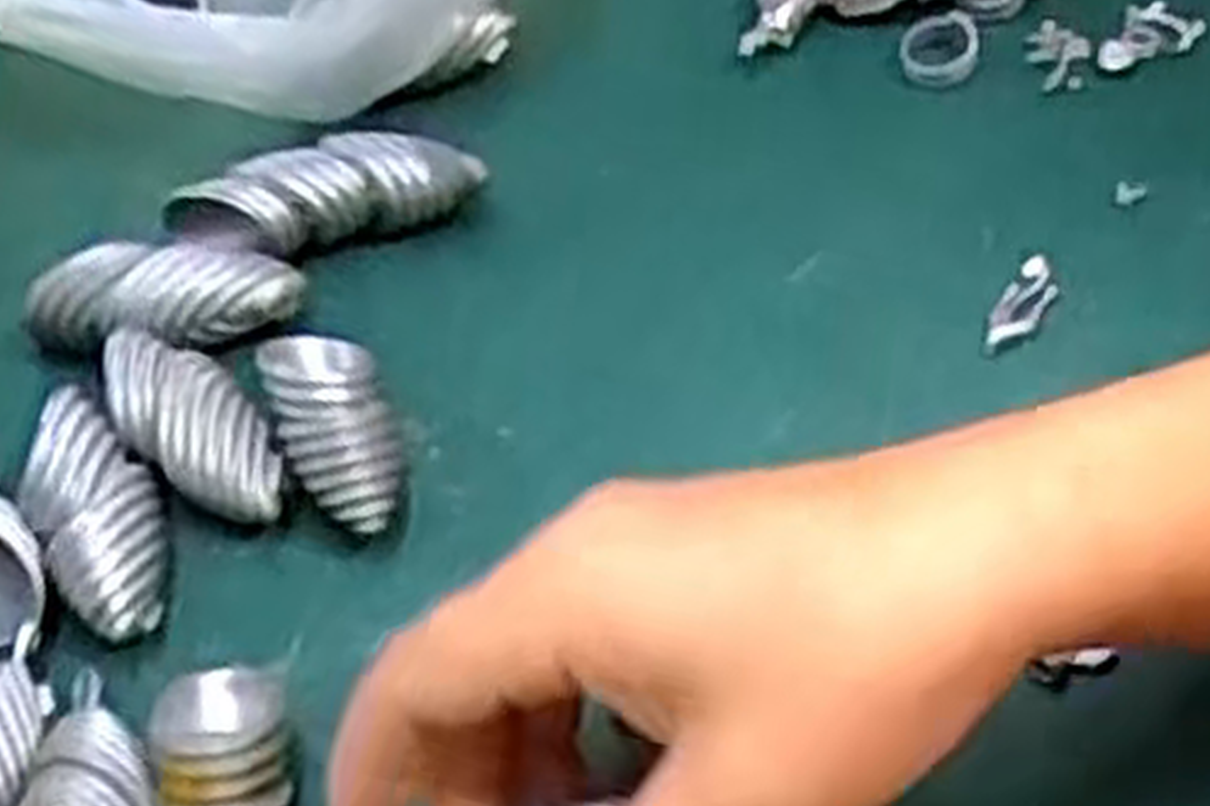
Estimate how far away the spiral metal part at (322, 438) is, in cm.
42.2
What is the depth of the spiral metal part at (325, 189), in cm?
47.5
